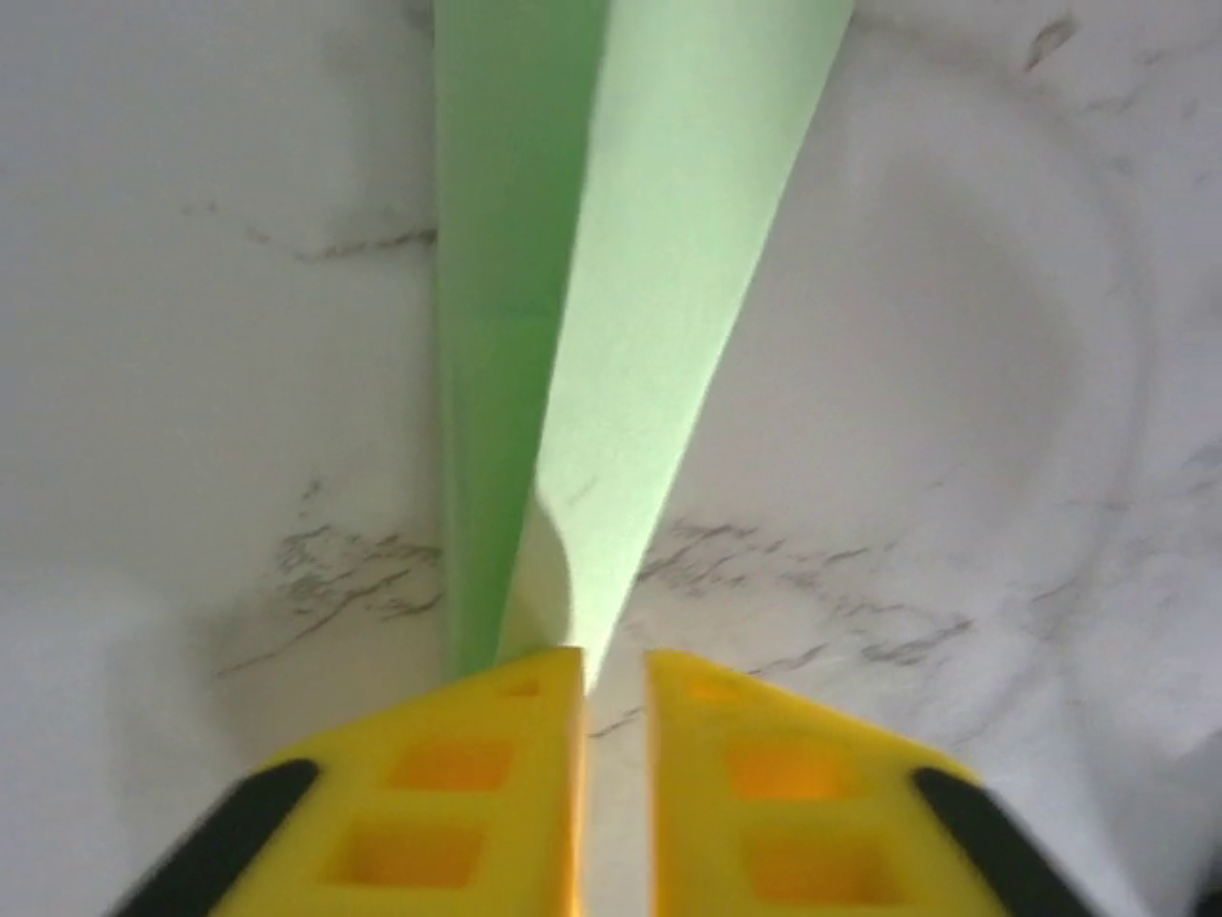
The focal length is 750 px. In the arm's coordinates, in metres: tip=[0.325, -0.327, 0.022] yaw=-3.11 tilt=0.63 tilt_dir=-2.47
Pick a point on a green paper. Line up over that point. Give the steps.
Green paper: pixel (646, 220)
Going straight down, the gripper lands at: (583, 661)
Offset right in the picture ≈ 0.007 m
Offset up in the picture ≈ 0.059 m
Picture right, in the arm's axes = (cos(yaw), sin(yaw)) = (cos(-3.11), sin(-3.11)) = (-1.000, -0.032)
Picture up, in the arm's axes = (-sin(yaw), cos(yaw)) = (0.032, -1.000)
Move = offset right × picture right + offset up × picture up = 0.007 × (-1.000, -0.032) + 0.059 × (0.032, -1.000) = (-0.005, -0.059) m
Target = tip + move = (0.325, -0.327) + (-0.005, -0.059) = (0.320, -0.386) m
Distance to move = √((-0.005)² + (-0.059)²) = 0.059 m
Already lined up (within 0.02 m)? 0.059 ≥ 0.02, so no
